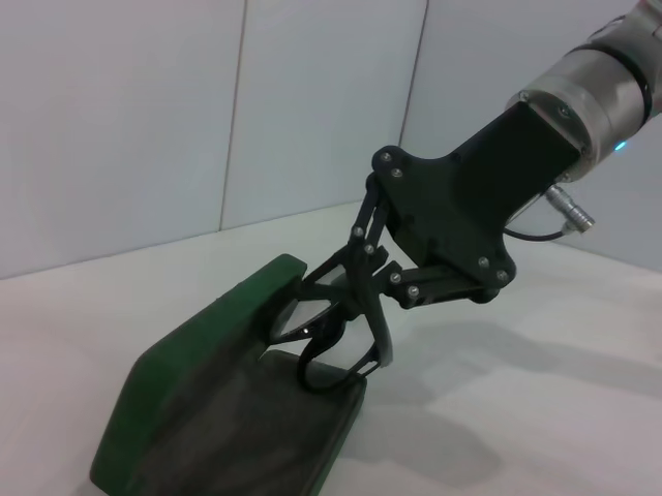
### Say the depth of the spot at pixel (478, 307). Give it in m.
Roughly 0.560 m.

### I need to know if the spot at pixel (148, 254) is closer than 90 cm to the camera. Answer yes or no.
yes

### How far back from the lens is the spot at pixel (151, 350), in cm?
23.5 cm.

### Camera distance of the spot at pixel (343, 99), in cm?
Roughly 76.8 cm.

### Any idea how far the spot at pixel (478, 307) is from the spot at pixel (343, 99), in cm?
About 33.3 cm, straight-line.

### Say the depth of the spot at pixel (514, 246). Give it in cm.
I'd estimate 79.3 cm.

